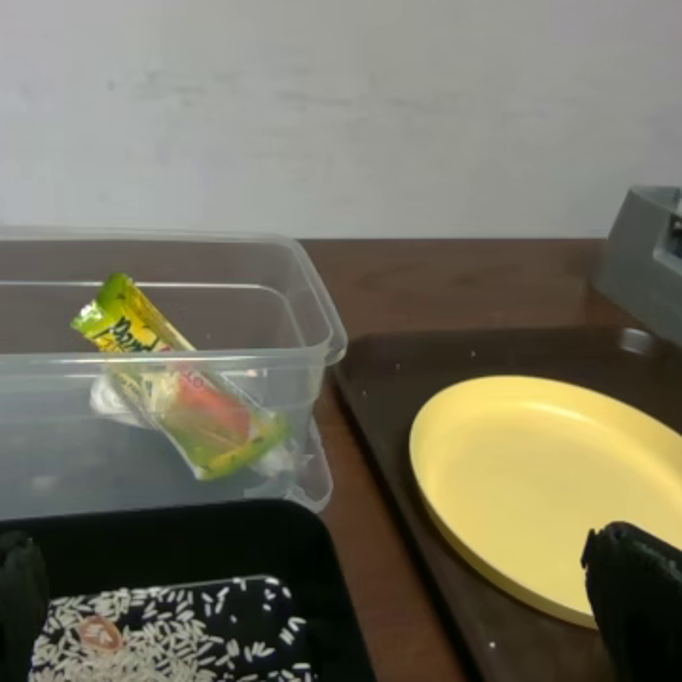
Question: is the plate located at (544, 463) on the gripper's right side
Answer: Yes.

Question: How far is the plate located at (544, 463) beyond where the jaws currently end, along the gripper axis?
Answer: 22.9 centimetres.

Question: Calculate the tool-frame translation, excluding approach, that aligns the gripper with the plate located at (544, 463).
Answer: 14.0 centimetres right, then 15.5 centimetres down.

